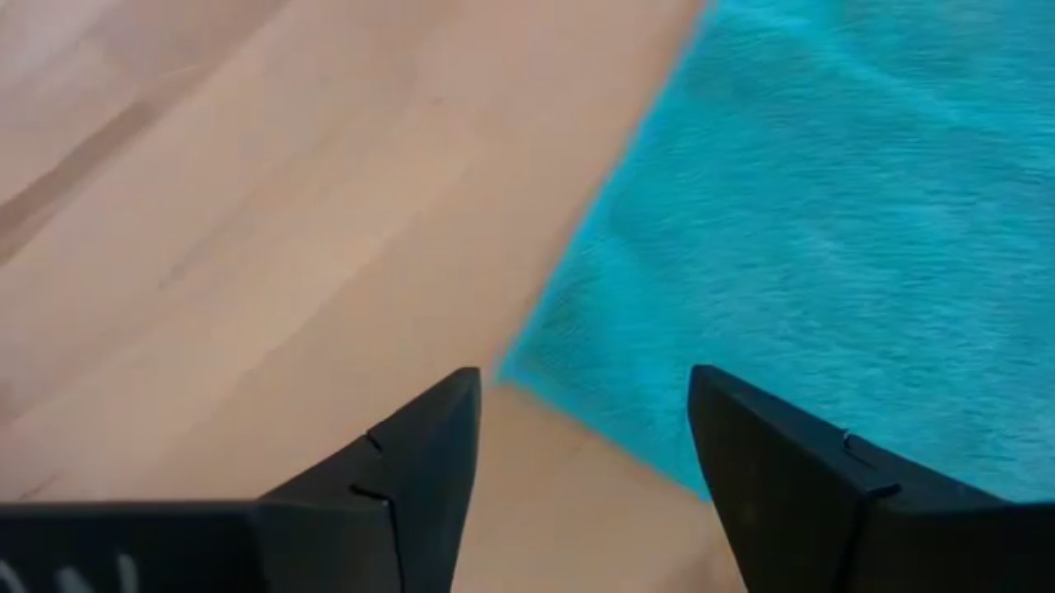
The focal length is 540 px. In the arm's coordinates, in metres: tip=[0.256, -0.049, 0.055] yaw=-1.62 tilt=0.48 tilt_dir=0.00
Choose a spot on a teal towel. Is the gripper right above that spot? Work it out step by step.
Teal towel: at (811, 249)
Where the gripper would land: (569, 386)
Error right in the picture ≈ 0.079 m
Error up in the picture ≈ 0.044 m
Picture right, in the arm's axes = (cos(yaw), sin(yaw)) = (cos(-1.62), sin(-1.62)) = (-0.049, -0.999)
Picture up, in the arm's axes = (-sin(yaw), cos(yaw)) = (0.999, -0.049)
Move = error right × picture right + error up × picture up = 0.079 × (-0.049, -0.999) + 0.044 × (0.999, -0.049) = (0.040, -0.081) m
Goal = tip + move = (0.256, -0.049) + (0.040, -0.081) = (0.296, -0.130) m
Distance to move = √(0.040² + (-0.081)²) = 0.090 m
Lined up (within 0.02 m)? 0.090 ≥ 0.02, so no
